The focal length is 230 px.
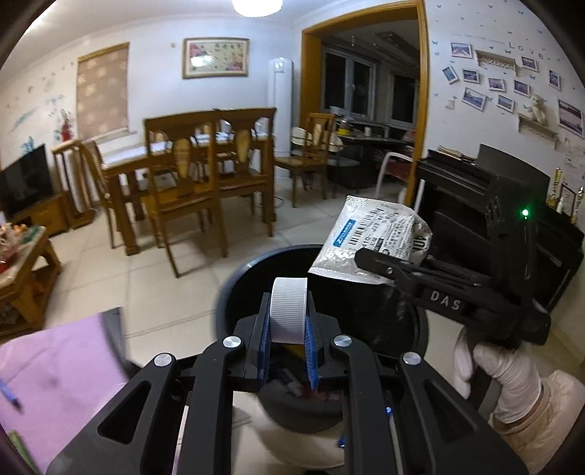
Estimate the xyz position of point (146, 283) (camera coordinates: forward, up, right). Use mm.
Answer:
(1303, -261, -956)

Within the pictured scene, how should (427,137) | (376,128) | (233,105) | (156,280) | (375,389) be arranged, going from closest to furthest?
(375,389)
(156,280)
(427,137)
(233,105)
(376,128)

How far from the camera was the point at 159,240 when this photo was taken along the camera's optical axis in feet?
5.552

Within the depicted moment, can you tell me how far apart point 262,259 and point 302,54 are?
3.769 meters

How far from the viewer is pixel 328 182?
2990 mm

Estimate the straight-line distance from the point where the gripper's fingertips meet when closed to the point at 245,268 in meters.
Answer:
0.205

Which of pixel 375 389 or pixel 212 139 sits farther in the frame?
pixel 212 139

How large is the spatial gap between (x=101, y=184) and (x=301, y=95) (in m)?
2.993

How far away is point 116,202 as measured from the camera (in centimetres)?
133.3

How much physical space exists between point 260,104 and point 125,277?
3033mm

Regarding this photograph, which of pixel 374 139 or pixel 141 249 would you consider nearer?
pixel 141 249

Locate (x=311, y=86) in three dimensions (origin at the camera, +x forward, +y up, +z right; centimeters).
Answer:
(293.5, 252.6, 38.0)

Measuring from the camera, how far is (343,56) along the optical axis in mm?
3109

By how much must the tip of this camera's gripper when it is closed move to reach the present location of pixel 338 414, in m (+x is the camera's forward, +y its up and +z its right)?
(0.022, -0.113, 0.044)

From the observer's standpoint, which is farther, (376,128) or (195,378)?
(376,128)

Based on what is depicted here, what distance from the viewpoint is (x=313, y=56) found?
2.643 metres

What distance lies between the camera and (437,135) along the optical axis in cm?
149.4

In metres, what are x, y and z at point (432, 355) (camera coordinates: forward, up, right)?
(0.898, -0.580, 0.755)

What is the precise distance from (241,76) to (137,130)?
1.711 metres

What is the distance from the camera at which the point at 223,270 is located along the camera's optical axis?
4.801 feet

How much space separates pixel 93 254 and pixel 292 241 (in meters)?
1.877

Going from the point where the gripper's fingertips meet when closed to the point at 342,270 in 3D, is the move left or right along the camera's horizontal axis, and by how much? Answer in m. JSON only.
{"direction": "right", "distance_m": 0.047}

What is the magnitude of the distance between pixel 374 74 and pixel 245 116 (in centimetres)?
426.1

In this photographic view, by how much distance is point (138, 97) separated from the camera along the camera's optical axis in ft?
6.747

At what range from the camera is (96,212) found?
2.290 metres

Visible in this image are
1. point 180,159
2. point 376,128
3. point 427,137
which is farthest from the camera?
point 376,128

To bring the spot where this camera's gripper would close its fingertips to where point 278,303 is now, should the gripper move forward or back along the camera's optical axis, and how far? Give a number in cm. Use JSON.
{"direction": "back", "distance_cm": 2.5}
